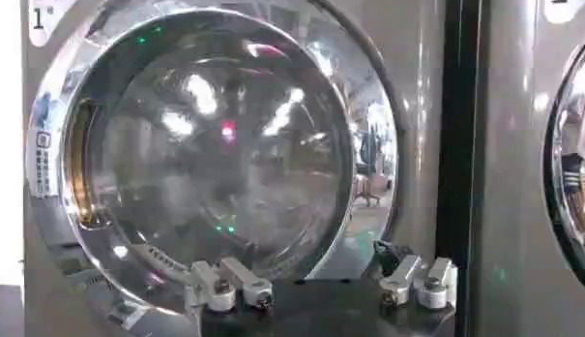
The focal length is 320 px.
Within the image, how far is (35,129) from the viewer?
0.485 m

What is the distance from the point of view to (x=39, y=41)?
494mm

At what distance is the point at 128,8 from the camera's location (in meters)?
0.479

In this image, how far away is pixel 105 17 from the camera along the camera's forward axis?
480mm

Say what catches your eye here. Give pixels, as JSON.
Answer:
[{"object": "dryer door", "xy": [212, 146]}]

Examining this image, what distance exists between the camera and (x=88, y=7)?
1.623 ft

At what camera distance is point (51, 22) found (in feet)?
1.619

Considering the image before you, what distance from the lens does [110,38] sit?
47.8cm
